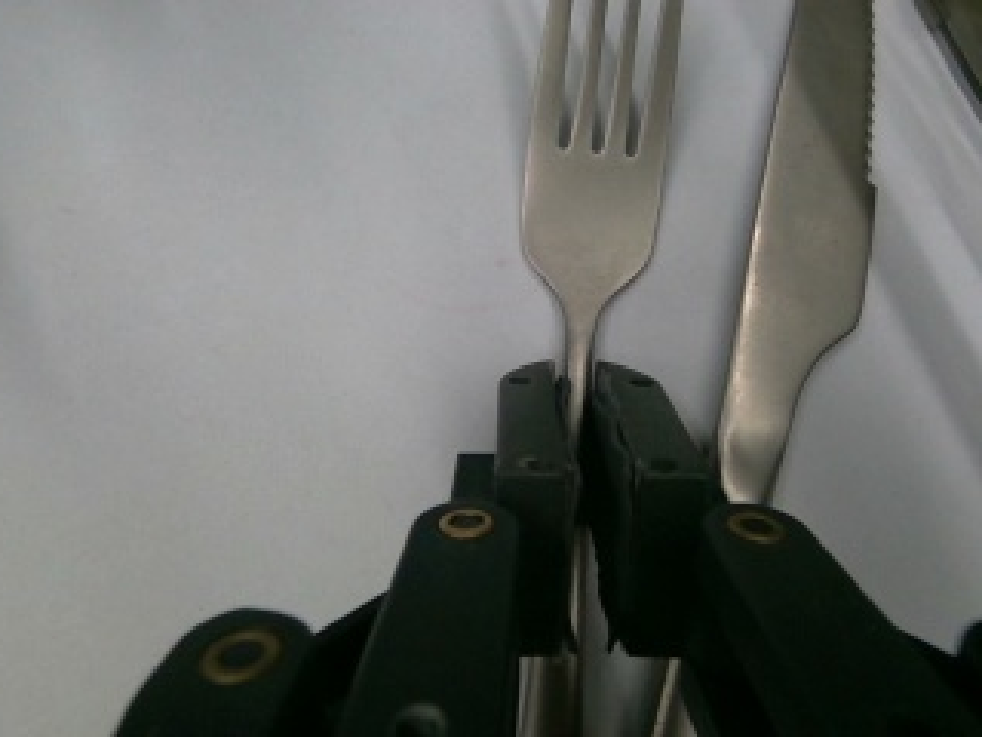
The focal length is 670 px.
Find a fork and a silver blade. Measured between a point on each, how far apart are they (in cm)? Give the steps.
Fork: at (593, 161), depth ≈ 11.2 cm
Silver blade: at (805, 271), depth ≈ 11.1 cm
Gap across the image ≈ 4.0 cm
Depth gap = 11.2 - 11.1 = 0.1 cm
Total distance = √(gap across the image² + depth gap²) = √(4.0² + 0.1²) = 4.0 cm
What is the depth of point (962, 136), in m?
0.118
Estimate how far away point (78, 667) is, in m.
0.101
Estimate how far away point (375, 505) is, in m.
0.106
